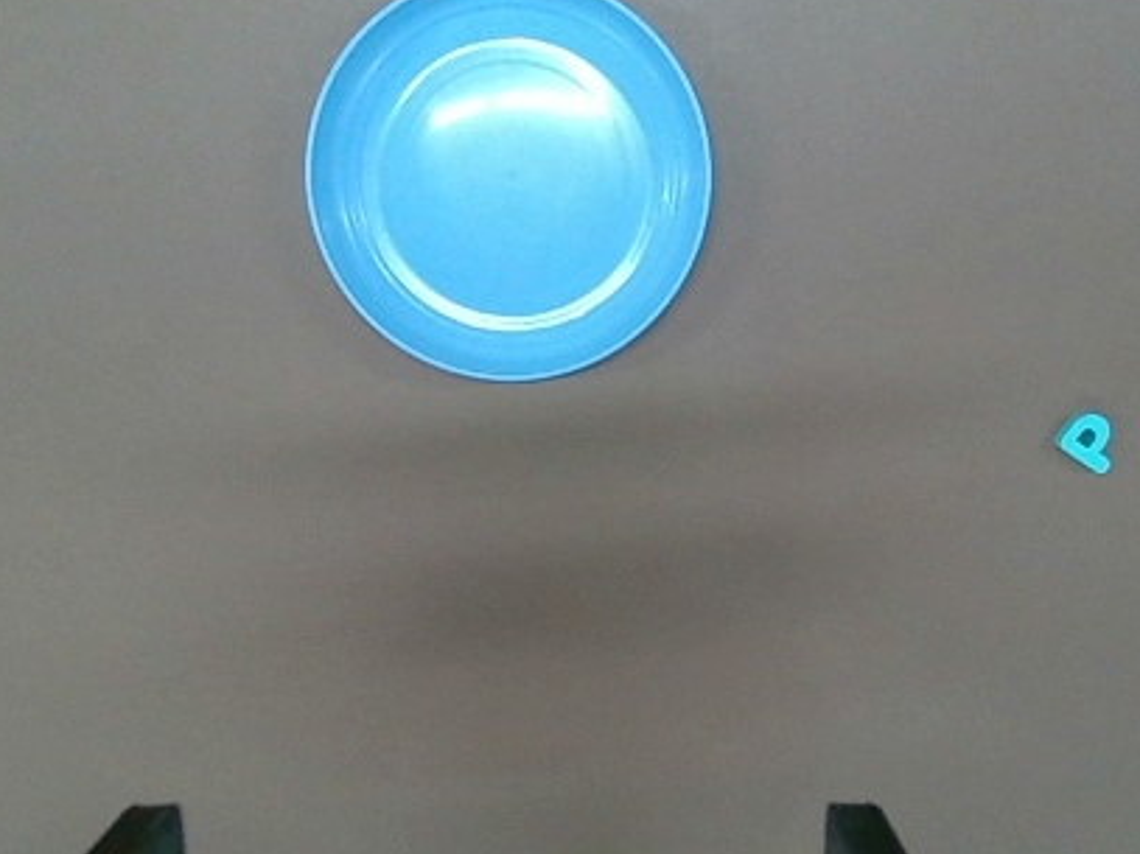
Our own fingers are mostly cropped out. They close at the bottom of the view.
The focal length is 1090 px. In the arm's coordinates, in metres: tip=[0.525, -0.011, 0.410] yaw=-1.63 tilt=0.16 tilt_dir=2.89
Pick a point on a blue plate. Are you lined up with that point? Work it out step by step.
Blue plate: at (508, 152)
Spot straight below the gripper: (580, 347)
Error right in the image: about -0.035 m
Error up in the image: about 0.097 m
Image right, in the arm's axes = (cos(yaw), sin(yaw)) = (cos(-1.63), sin(-1.63)) = (-0.059, -0.998)
Image up, in the arm's axes = (-sin(yaw), cos(yaw)) = (0.998, -0.059)
Move = error right * image right + error up * image up = -0.035 * (-0.059, -0.998) + 0.097 * (0.998, -0.059) = (0.099, 0.029) m
New position = tip + move = (0.525, -0.011) + (0.099, 0.029) = (0.624, 0.018) m
Length of the move = sqrt(0.099^2 + 0.029^2) = 0.103 m
Lined up (within 0.02 m)? 0.103 >= 0.02, so no
